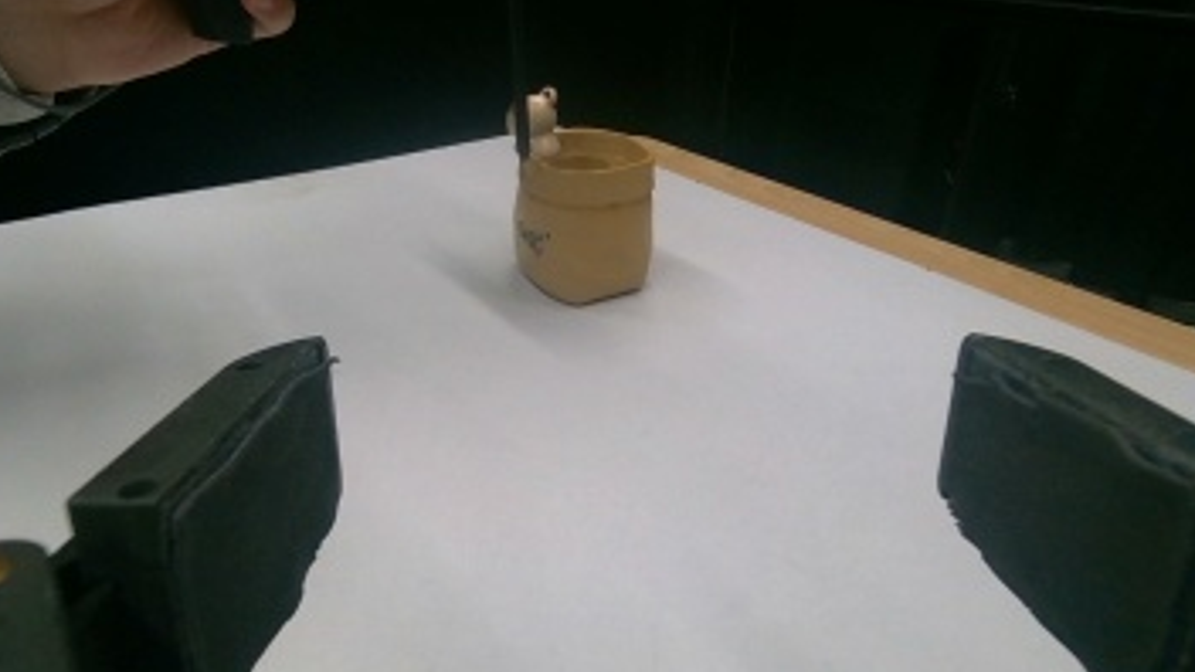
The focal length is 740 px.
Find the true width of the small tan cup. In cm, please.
7.4

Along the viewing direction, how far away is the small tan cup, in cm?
37.2

